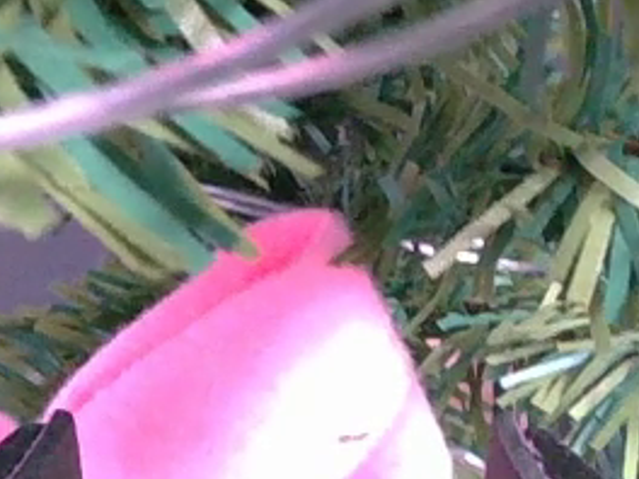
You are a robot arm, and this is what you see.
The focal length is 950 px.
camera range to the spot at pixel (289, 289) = 110 millimetres
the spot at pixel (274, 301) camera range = 110 millimetres
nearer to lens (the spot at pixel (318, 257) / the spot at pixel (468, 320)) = the spot at pixel (318, 257)
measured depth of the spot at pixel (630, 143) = 91 millimetres
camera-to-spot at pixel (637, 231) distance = 86 millimetres
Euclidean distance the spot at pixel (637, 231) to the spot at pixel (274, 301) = 42 millimetres
